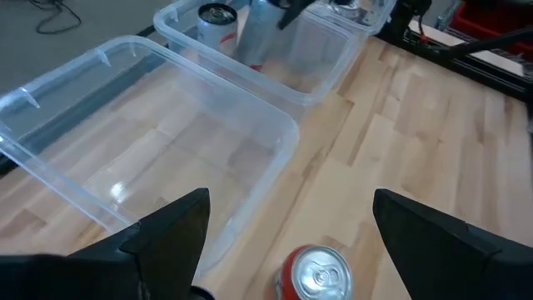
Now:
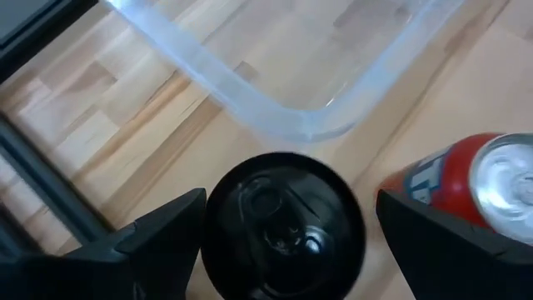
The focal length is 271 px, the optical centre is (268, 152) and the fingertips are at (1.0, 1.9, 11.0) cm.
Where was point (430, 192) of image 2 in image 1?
[280, 287]
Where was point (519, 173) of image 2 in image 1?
[317, 269]
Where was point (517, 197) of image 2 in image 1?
[316, 283]
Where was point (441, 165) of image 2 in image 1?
[282, 269]
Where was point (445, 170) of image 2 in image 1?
[283, 272]
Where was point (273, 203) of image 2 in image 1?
out of view
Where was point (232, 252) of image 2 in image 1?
out of view
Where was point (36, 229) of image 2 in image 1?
out of view
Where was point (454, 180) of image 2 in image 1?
[286, 278]
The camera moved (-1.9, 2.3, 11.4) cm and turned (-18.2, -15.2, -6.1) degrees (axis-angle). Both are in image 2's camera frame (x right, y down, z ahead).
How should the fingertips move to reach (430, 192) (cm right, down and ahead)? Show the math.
In image 1: (280, 287)
Lens distortion: small
Without the rotation = (280, 287) rotated by (18.2, 15.2, 6.1) degrees = (341, 199)
Parallax in x = 341 − 430 = -89 px
Pixels from centre = 341 − 268 = 73 px
Depth = (focal length × move right − pixels from centre × move ahead) / parallax = (271 × (-1.9) − 73 × 11.4) / (-89) = (-514.9 − 832.2) / (-89) = -1347.1 / (-89) = 15.1 cm
Right of the camera = (x − centre x) × depth / focal length = (430 − 268) × 15.1 / 271 = 9.0 cm
Down from the camera = (y − centre y) × depth / focal length = (192 − 152) × 15.1 / 271 = 2.2 cm
From the fingertips = (right, down, depth) − fingertips = (9.0, 2.2, 15.1) − (1.0, 1.9, 11.0) = (8.0, 0.3, 4.1) cm
Between the fingers? no
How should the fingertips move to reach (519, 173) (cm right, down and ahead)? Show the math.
In image 1: (317, 269)
Lens distortion: small
Without the rotation = (317, 269) rotated by (18.2, 15.2, 6.1) degrees = (381, 189)
Parallax in x = 381 − 519 = -138 px
Pixels from centre = 381 − 268 = 113 px
Depth = (focal length × move right − pixels from centre × move ahead) / parallax = (271 × (-1.9) − 113 × 11.4) / (-138) = (-514.9 − 1288.2) / (-138) = -1803.1 / (-138) = 13.1 cm
Right of the camera ≈ 12.3 cm
Down from the camera ≈ 1.0 cm
From the fingertips = (right, down, depth) − fingertips = (12.3, 1.0, 13.1) − (1.0, 1.9, 11.0) = (11.3, -0.9, 2.1) cm
Between the fingers? no
